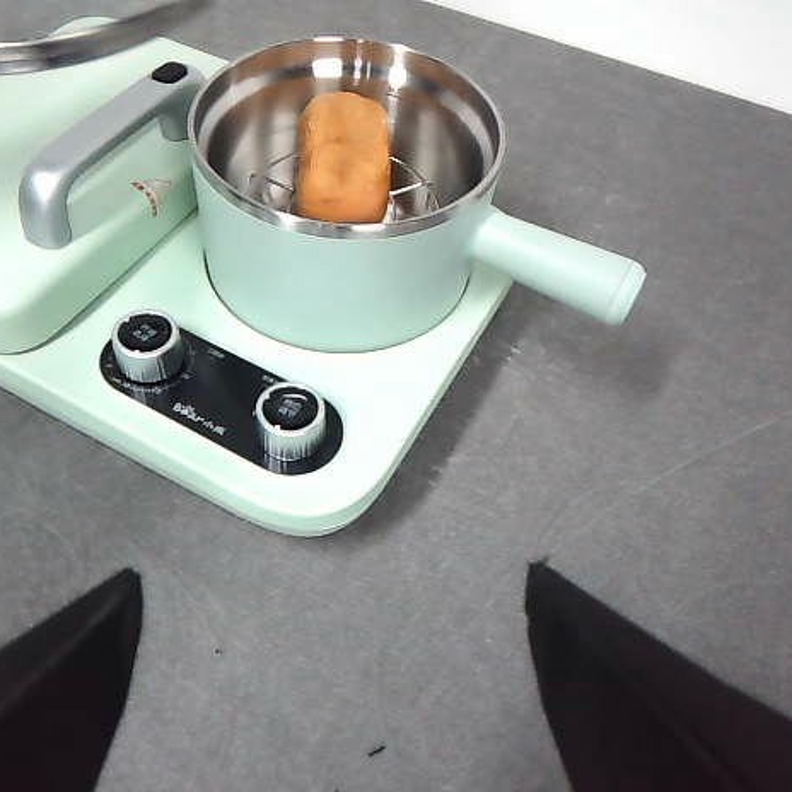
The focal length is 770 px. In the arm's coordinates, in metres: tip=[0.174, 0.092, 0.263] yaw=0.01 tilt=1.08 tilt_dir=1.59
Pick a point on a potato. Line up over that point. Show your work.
Potato: pixel (340, 154)
Spot straight below the gripper: below the picture
Offset right in the picture: about 0.000 m
Offset up in the picture: about 0.277 m
Picture right, in the arm's axes = (cos(yaw), sin(yaw)) = (cos(0.01), sin(0.01)) = (1.000, 0.010)
Picture up, in the arm's axes = (-sin(yaw), cos(yaw)) = (-0.010, 1.000)
Move = offset right * picture right + offset up * picture up = 0.000 * (1.000, 0.010) + 0.277 * (-0.010, 1.000) = (-0.003, 0.277) m
Target = tip + move = (0.174, 0.092) + (-0.003, 0.277) = (0.171, 0.369) m
Distance to move = sqrt((-0.003)^2 + 0.277^2) = 0.277 m
Lined up before moving (within 0.02 m)? 0.277 >= 0.02, so no
